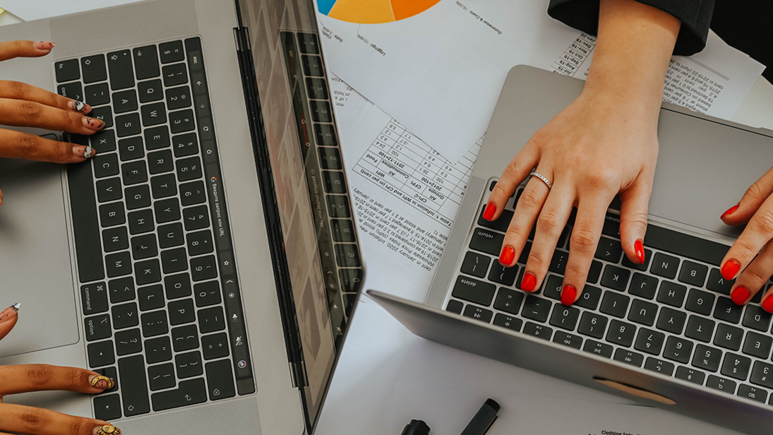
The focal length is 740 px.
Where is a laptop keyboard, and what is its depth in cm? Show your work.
Location: (154, 231)
Edges: (135, 49), (173, 407)
Span in pixels = √((173 - 135)² + (407 - 49)²) = 360 px
Real span ≈ 26.9 cm
Depth = focal length × real span / span in pixels = 740 × 26.9 / 360 = 55.3 cm
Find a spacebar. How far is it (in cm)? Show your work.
Location: (85, 222)
Edges: (79, 163), (90, 281)
Span in pixels = √((90 - 79)² + (281 - 163)²) = 119 px
Real span ≈ 9.0 cm
Depth = focal length × real span / span in pixels = 740 × 9.0 / 119 = 56.0 cm
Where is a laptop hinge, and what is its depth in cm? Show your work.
Location: (271, 211)
Edges: (240, 28), (305, 409)
Span in pixels = √((305 - 240)² + (409 - 28)²) = 387 px
Real span ≈ 28.3 cm
Depth = focal length × real span / span in pixels = 740 × 28.3 / 387 = 54.1 cm
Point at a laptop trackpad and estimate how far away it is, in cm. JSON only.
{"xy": [0, 257], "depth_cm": 54.8}
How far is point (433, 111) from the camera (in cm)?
62.2
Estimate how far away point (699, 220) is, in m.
0.558
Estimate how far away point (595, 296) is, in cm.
53.5
